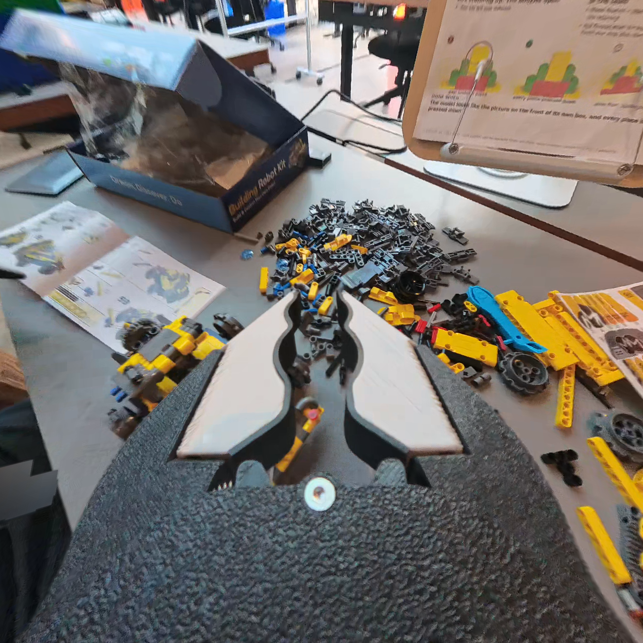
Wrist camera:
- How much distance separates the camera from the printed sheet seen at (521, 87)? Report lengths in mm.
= 324
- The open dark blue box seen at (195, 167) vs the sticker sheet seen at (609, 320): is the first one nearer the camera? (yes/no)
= no
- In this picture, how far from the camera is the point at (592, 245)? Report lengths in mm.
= 357
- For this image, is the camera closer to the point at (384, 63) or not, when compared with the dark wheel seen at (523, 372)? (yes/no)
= no
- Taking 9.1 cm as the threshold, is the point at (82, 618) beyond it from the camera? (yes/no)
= no
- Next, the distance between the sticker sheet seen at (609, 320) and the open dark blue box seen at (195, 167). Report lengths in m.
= 0.54
